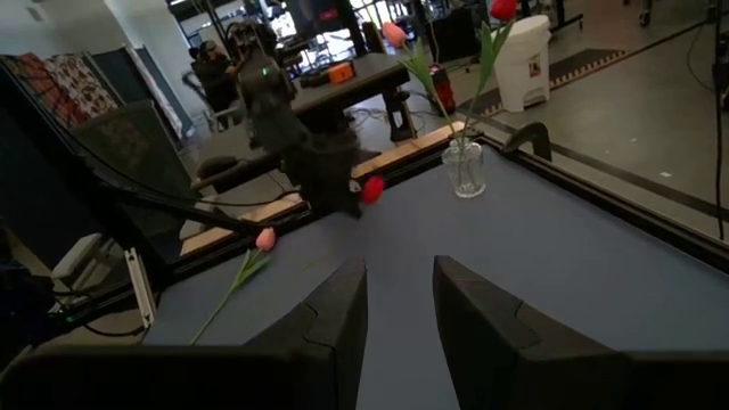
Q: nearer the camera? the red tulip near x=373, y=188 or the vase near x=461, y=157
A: The closer one is the vase.
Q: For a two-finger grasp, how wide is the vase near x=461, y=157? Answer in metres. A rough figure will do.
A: Probably around 0.06 metres.
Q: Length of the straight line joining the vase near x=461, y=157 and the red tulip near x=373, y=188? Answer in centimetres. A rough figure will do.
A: approx 21 centimetres
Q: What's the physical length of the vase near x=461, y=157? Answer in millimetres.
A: Roughly 100 millimetres.
